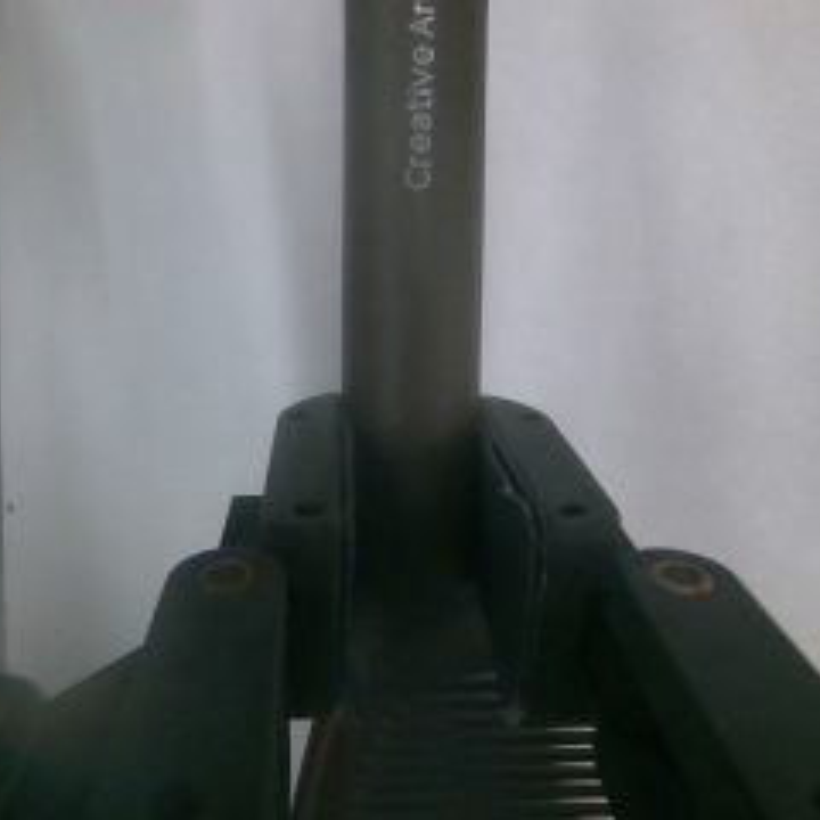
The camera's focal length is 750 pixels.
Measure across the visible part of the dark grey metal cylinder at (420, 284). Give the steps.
True span ≈ 1.5 cm
Edge pixels: (347, 284), (480, 285)
Apparent span = sqrt((480 - 347)^2 + (285 - 284)^2) = 133 px
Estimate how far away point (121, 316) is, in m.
0.193
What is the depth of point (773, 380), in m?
0.170
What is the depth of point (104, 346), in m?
0.192
